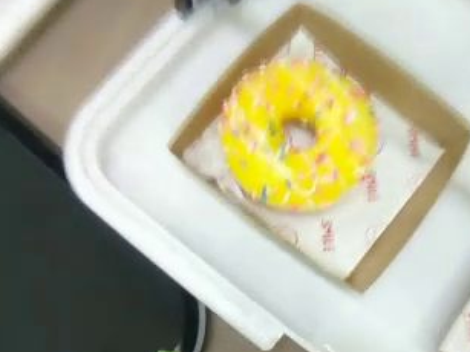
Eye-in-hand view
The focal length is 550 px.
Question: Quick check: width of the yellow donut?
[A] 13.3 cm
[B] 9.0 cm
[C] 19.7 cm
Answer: B

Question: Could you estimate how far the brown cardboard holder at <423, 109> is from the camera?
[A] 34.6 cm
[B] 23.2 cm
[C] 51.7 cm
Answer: A

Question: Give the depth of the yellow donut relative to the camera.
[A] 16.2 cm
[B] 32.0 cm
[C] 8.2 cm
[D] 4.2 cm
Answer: B

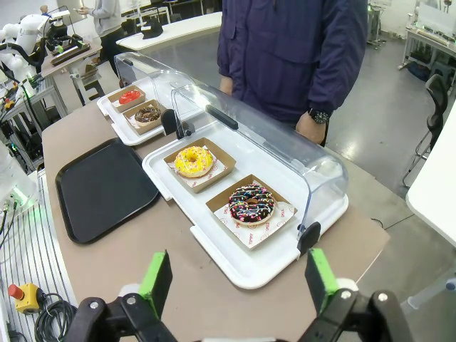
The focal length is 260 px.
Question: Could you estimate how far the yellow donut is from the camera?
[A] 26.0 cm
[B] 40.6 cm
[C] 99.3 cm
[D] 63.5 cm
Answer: D

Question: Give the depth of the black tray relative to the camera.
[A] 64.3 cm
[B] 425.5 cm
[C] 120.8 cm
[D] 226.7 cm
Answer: A

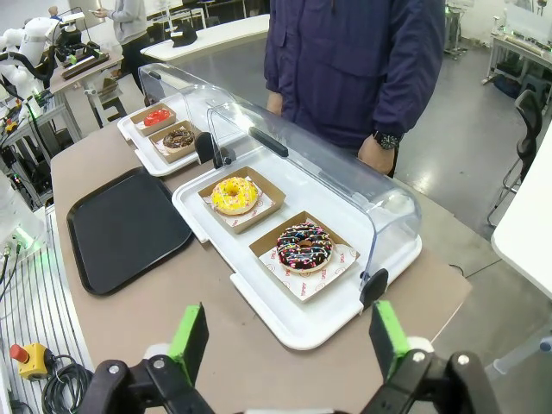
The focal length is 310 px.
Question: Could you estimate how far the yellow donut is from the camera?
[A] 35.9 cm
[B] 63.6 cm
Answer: B

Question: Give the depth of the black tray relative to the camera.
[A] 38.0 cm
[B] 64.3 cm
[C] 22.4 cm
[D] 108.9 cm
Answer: B

